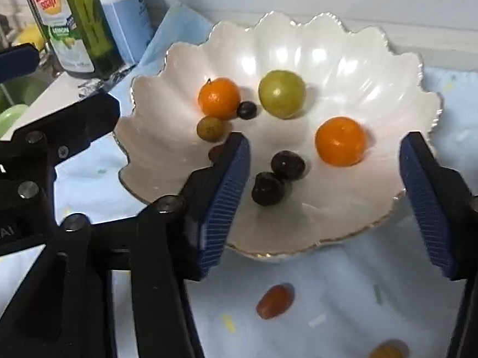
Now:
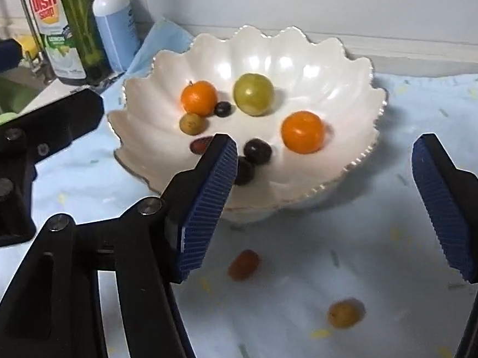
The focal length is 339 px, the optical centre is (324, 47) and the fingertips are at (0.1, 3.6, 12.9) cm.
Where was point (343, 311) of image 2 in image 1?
[387, 357]
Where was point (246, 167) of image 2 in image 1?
[274, 184]
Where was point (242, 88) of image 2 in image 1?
[268, 88]
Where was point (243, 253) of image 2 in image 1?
[273, 288]
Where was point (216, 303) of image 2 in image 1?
[241, 344]
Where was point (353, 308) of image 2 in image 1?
[397, 354]
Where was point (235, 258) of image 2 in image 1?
[265, 294]
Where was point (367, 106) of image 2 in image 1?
[416, 111]
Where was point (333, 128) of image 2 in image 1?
[374, 135]
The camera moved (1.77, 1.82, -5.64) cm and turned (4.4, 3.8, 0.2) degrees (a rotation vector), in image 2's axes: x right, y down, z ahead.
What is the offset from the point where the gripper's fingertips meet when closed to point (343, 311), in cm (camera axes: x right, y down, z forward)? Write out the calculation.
Match in image 1: (387, 357)
Lens distortion: too large to triangulate
Depth by eye ≈ 18.6 cm
Right of the camera ≈ 1.3 cm
Down from the camera ≈ 18.7 cm
Offset = (right, down, depth) - fingertips = (1.3, 18.7, 18.6) - (0.1, 3.6, 12.9) = (1.2, 15.1, 5.7) cm
Is that point where the fingertips would close? no
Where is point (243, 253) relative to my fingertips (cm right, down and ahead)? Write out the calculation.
Match in image 1: (273, 288)
Lens distortion: too large to triangulate
Depth by eye ≈ 23.1 cm
Right of the camera ≈ -6.6 cm
Down from the camera ≈ 16.6 cm
Offset = (right, down, depth) - fingertips = (-6.6, 16.6, 23.1) - (0.1, 3.6, 12.9) = (-6.7, 13.0, 10.2) cm
Is that point where the fingertips would close? no
